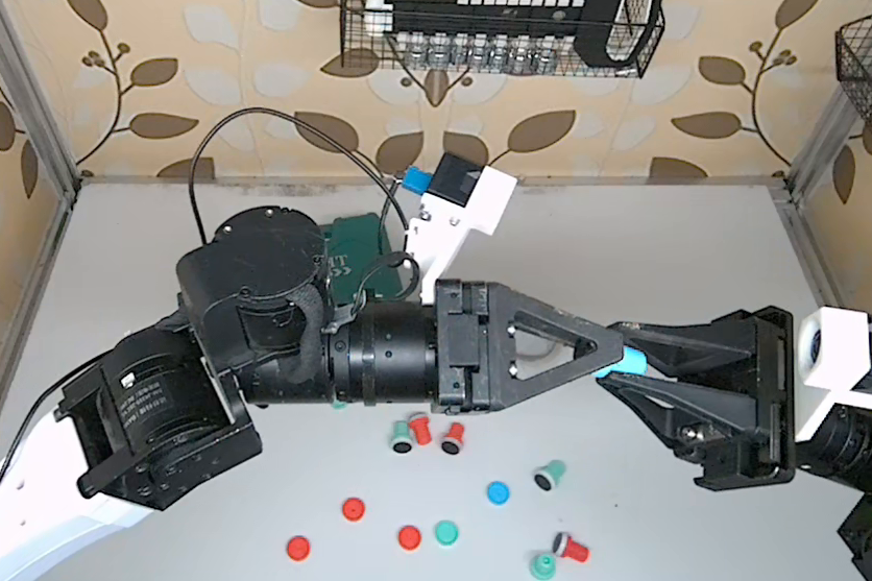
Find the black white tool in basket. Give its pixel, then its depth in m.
(613, 18), 0.853 m
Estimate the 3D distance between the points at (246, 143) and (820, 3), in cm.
83.0
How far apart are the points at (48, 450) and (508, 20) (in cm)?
66.6
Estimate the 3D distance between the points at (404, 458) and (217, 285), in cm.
64.2
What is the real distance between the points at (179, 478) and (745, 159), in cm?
111.2
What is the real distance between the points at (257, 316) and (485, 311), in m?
0.119
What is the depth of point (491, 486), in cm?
91.1
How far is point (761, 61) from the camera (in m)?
1.090
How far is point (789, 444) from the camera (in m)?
0.417
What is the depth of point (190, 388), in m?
0.395
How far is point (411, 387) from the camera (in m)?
0.407
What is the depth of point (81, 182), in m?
1.253
